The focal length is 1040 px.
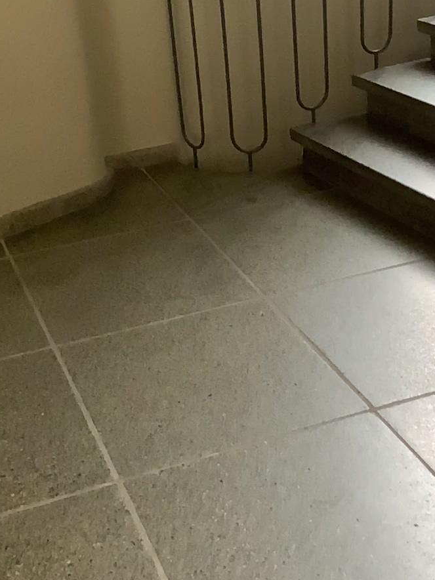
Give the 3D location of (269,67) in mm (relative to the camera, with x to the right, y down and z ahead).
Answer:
(221, -930, 4378)

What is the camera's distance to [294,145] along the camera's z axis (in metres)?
4.48

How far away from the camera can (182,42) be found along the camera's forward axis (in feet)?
14.2

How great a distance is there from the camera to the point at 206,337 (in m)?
3.06

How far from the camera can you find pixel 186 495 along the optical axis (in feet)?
7.87

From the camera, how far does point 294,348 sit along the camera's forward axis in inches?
117

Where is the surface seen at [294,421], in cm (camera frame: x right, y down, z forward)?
(20, 33, 263)

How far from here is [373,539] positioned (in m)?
2.20

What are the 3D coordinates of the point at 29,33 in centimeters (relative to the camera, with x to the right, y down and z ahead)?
(-67, -92, 376)

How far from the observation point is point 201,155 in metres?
4.49

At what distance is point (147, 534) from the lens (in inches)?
89.9

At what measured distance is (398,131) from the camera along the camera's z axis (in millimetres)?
4209
